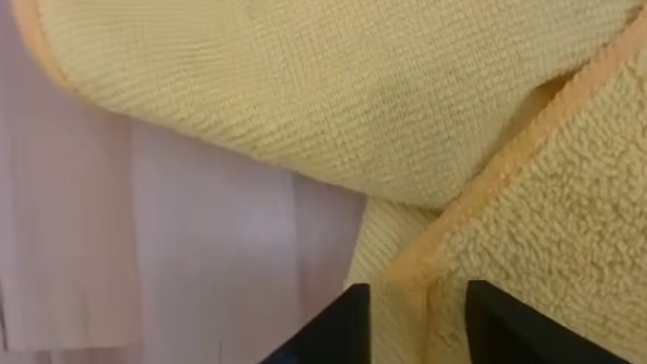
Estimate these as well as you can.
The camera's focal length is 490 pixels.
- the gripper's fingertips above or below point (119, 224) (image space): below
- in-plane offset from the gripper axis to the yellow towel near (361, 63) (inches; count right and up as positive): (-0.5, +2.0)
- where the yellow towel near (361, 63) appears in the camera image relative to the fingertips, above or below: above
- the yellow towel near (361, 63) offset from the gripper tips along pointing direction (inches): 0.7
